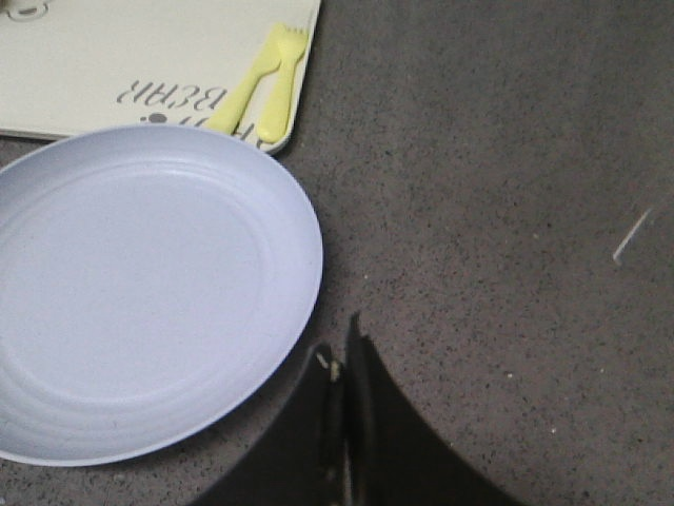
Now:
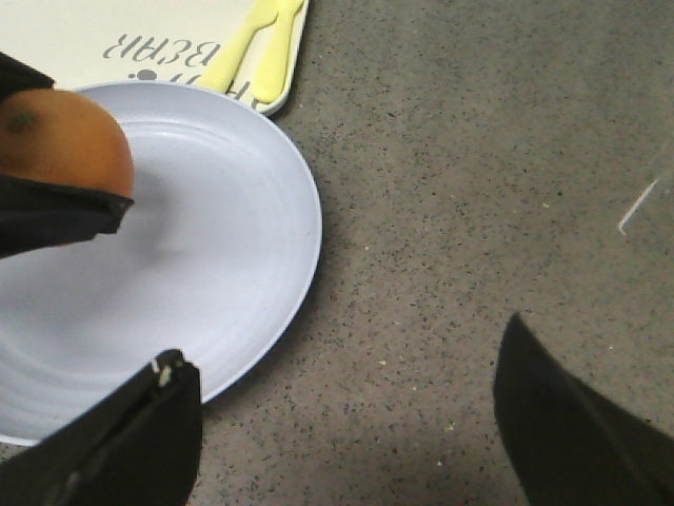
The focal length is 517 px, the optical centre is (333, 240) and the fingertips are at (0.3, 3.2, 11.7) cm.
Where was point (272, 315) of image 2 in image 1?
[275, 341]
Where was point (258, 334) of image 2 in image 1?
[261, 360]
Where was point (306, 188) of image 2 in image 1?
[308, 221]
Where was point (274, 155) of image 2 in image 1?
[277, 191]
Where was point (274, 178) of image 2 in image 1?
[277, 212]
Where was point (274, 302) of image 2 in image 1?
[277, 328]
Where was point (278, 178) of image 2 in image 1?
[281, 212]
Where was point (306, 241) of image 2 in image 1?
[308, 271]
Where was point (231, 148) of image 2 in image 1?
[236, 185]
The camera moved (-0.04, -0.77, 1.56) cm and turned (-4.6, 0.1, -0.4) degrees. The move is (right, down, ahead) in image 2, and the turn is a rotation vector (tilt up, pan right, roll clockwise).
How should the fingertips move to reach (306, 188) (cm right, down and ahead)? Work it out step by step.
In image 1: (308, 221)
Lens distortion: small
Without the rotation = (308, 221) rotated by (4.6, -0.1, 0.4) degrees = (307, 179)
Shift in y = 179 − 188 = -9 px, too small to triangulate
Depth ≈ 29.8 cm
Right of the camera = (x − centre x) × depth ÷ focal length = (306 − 333) × 29.8 ÷ 517 = -1.6 cm
Down from the camera = (y − centre y) × depth ÷ focal length = (188 − 240) × 29.8 ÷ 517 = -3.0 cm
From the fingertips = (right, down, depth) − fingertips = (-1.6, -3.0, 29.8) − (0.3, 3.2, 11.7) = (-1.9, -6.2, 18.1) cm
If I closed now, would that point be between the fingertips? no
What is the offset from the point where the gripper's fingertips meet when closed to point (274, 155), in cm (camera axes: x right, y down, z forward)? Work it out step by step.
In image 1: (277, 191)
Lens distortion: small
Without the rotation = (277, 191) rotated by (4.6, -0.1, 0.4) degrees = (276, 148)
Shift in y = 148 − 155 = -7 px, too small to triangulate
Depth ≈ 32.0 cm
Right of the camera = (x − centre x) × depth ÷ focal length = (274 − 333) × 32.0 ÷ 517 = -3.7 cm
Down from the camera = (y − centre y) × depth ÷ focal length = (155 − 240) × 32.0 ÷ 517 = -5.3 cm
From the fingertips = (right, down, depth) − fingertips = (-3.7, -5.3, 32.0) − (0.3, 3.2, 11.7) = (-4.0, -8.5, 20.3) cm
If I closed now, would that point be between the fingertips? no
